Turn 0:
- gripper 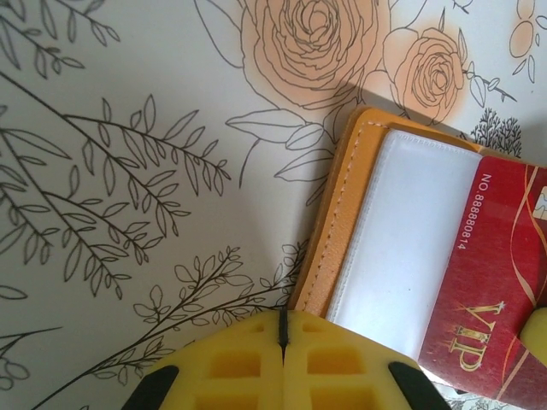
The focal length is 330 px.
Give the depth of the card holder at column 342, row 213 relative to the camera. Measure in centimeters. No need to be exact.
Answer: Roughly 9 cm.
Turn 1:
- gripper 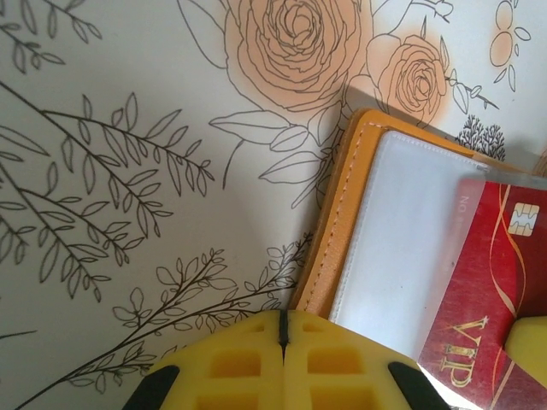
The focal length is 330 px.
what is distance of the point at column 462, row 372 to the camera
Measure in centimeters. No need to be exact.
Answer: The camera is 12 cm from the point at column 462, row 372.
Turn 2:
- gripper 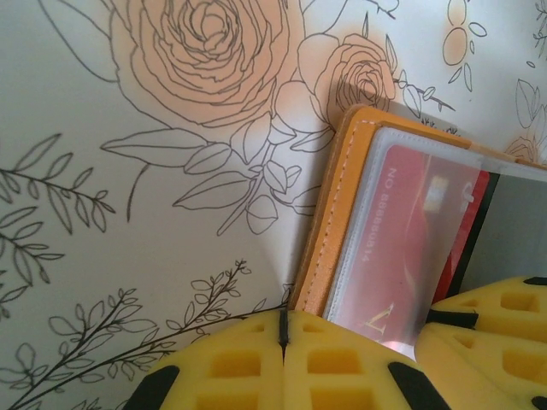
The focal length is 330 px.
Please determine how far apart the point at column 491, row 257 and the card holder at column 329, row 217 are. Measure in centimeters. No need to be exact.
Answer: roughly 9 cm
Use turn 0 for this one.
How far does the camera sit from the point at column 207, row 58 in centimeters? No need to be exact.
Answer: 7 cm.
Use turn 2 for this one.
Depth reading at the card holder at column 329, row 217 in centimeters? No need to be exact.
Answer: Looks like 9 cm.
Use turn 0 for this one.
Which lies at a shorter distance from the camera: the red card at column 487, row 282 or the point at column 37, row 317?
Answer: The point at column 37, row 317 is closer.
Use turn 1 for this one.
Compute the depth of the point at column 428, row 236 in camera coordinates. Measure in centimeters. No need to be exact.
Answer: I'd say 10 cm.
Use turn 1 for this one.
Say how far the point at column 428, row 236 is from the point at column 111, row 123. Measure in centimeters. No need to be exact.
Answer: Approximately 9 cm.
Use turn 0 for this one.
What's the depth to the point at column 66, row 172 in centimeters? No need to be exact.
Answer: Roughly 6 cm from the viewpoint.
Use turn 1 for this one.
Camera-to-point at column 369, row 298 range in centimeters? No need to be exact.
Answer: Maybe 10 cm.
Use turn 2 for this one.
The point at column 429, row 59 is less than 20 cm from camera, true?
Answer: yes
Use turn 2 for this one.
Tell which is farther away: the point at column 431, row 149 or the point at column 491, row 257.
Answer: Probably the point at column 491, row 257.
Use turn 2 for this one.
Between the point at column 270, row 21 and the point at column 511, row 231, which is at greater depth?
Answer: It's the point at column 511, row 231.
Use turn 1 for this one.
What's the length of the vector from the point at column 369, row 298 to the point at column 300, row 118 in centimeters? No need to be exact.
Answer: About 6 cm.
